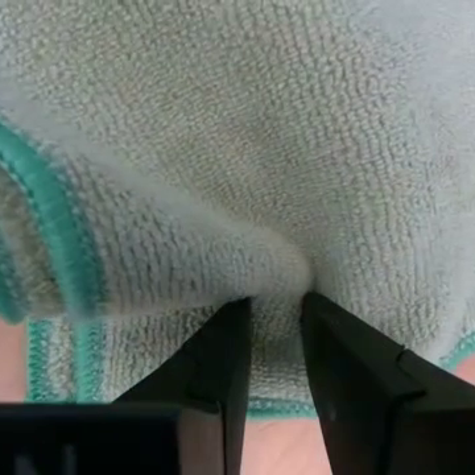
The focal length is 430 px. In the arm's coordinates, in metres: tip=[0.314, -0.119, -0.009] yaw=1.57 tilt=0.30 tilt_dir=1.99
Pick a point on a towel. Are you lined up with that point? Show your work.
Towel: at (176, 156)
Where the gripper would land: (267, 316)
Error right in the image ≈ -0.022 m
Error up in the image ≈ 0.040 m
Image right, in the arm's axes = (cos(yaw), sin(yaw)) = (cos(1.57), sin(1.57)) = (0.001, 1.000)
Image up, in the arm's axes = (-sin(yaw), cos(yaw)) = (-1.000, 0.001)
Move = error right * image right + error up * image up = -0.022 * (0.001, 1.000) + 0.040 * (-1.000, 0.001) = (-0.040, -0.022) m
Target = tip + move = (0.314, -0.119) + (-0.040, -0.022) = (0.274, -0.141) m
Length of the move = sqrt((-0.040)^2 + (-0.022)^2) = 0.046 m
Lined up (within 0.02 m)? 0.046 >= 0.02, so no
